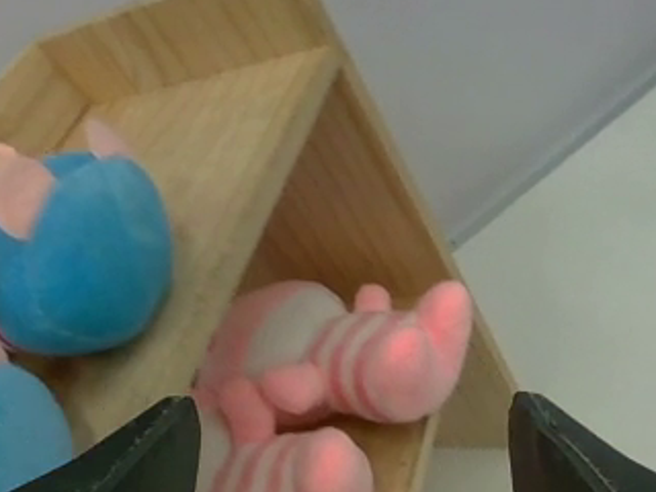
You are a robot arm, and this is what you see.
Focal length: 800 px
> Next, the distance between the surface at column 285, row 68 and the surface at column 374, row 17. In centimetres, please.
Around 37.9 cm, point to point.
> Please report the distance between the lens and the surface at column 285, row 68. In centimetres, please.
It's roughly 44.8 cm from the lens.
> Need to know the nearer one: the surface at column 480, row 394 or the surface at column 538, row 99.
The nearer one is the surface at column 480, row 394.
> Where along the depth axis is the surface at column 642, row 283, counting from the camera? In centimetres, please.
About 77.4 cm from the camera.
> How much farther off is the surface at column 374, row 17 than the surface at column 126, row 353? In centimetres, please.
About 46.9 cm further away.
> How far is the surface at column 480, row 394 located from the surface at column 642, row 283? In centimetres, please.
Just about 23.2 cm.
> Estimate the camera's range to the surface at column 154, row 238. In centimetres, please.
Close to 32.0 cm.
